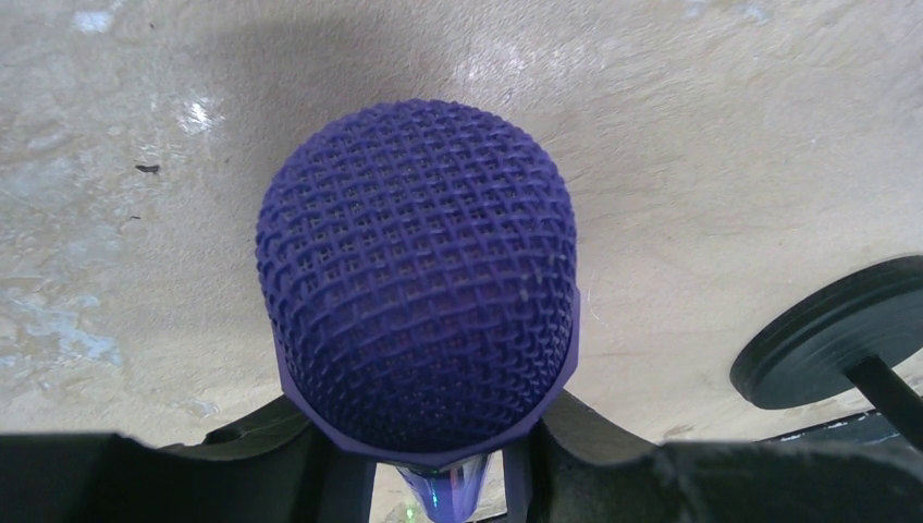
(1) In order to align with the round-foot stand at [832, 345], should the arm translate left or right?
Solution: right
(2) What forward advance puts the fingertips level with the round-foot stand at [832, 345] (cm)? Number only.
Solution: 3.8
